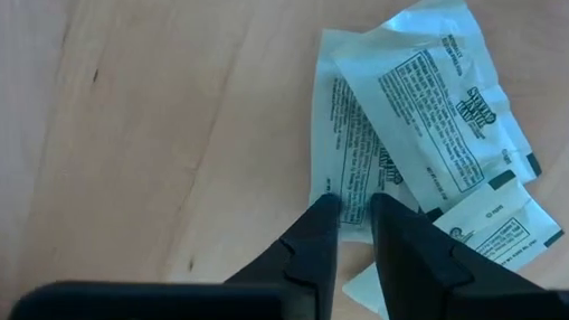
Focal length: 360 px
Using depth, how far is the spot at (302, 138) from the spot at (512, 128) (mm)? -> About 57 millimetres
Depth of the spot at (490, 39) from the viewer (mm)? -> About 86 millimetres
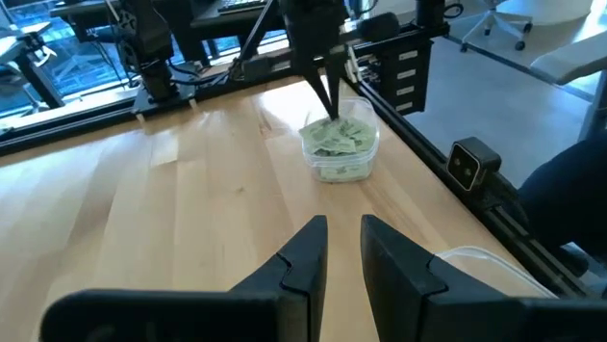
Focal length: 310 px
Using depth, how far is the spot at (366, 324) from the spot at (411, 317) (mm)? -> About 230 millimetres
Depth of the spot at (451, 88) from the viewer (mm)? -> About 2210 millimetres
